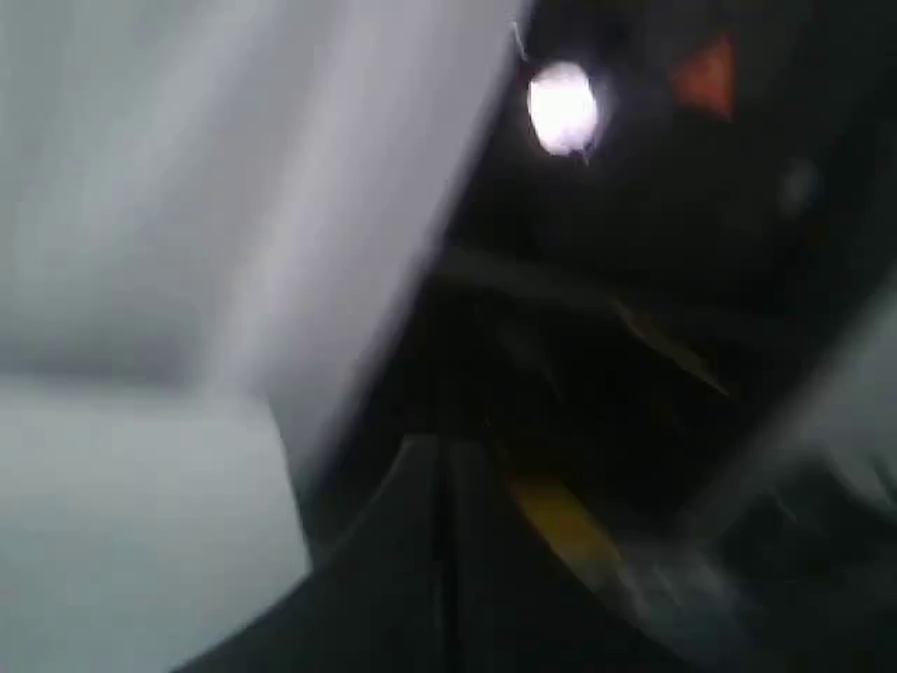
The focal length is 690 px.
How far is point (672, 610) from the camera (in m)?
1.434
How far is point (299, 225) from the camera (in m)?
0.869
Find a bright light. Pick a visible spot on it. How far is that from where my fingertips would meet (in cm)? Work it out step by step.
Where the fingertips would meet: pixel (444, 491), depth ≈ 12.0 cm
Bright light: pixel (564, 105), depth ≈ 129.7 cm
Forward = object depth − fingertip depth = 129.7 − 12.0 = 117.7 cm
Right of the fingertips ≈ 21.9 cm
Down from the fingertips ≈ -40.9 cm
Total distance = √(forward² + right² + down²) = √(117.7² + 21.9² + (-40.9)²) = 126.5 cm
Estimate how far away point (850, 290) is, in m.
1.451
